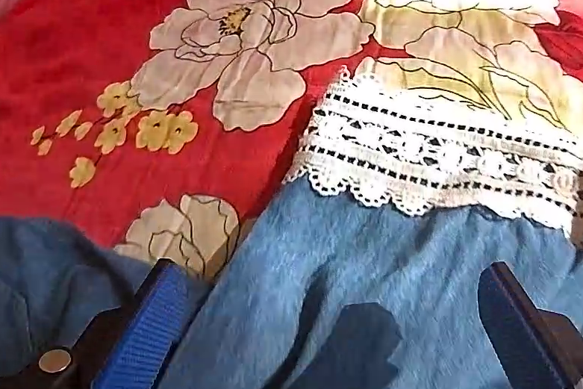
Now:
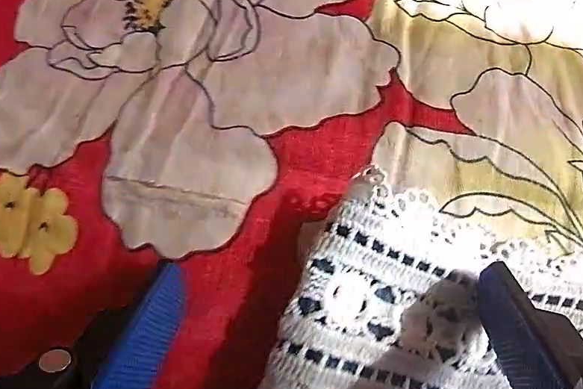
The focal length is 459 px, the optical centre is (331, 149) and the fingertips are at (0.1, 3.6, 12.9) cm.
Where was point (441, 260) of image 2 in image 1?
[386, 106]
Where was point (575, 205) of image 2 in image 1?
[484, 90]
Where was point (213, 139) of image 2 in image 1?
[272, 77]
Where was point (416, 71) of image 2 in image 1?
[384, 33]
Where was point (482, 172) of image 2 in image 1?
[420, 76]
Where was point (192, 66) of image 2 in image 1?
[260, 47]
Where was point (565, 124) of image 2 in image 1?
[480, 49]
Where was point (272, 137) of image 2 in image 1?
[302, 70]
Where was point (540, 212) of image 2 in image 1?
[460, 96]
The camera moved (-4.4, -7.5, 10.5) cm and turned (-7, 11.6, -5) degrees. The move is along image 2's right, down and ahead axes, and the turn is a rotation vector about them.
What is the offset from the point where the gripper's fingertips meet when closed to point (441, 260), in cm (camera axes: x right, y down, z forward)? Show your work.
In image 1: (386, 106)
Lens distortion: small
With the camera's turn undone = (386, 106) rotated by (7, -11.6, 5) degrees = (299, 50)
Disparity in y = 50 - 260 = -210 px
Pixels from centre = 50 - 149 = -99 px
Depth = (focal length * move down - pixels from centre * move ahead) / disparity = (459 * (-7.5) - (-99) * 10.5) / (-210) = (-3442.5 - (-1039.5)) / (-210) = -2403 / (-210) = 11.4 cm
Right of the camera: about 2.8 cm
Down from the camera: about 2.9 cm
From the fingertips = (right, down, depth) - fingertips = (2.8, 2.9, 11.4) - (0.1, 3.6, 12.9) = (2.7, -0.7, -1.5) cm
Between the fingers? maybe
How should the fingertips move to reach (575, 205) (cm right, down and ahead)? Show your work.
In image 1: (484, 90)
Lens distortion: too large to triangulate
Estimated depth: about 13.8 cm
Right of the camera: about 8.2 cm
Down from the camera: about 1.9 cm
From the fingertips = (right, down, depth) - fingertips = (8.2, 1.9, 13.8) - (0.1, 3.6, 12.9) = (8.1, -1.7, 0.9) cm
Between the fingers? no
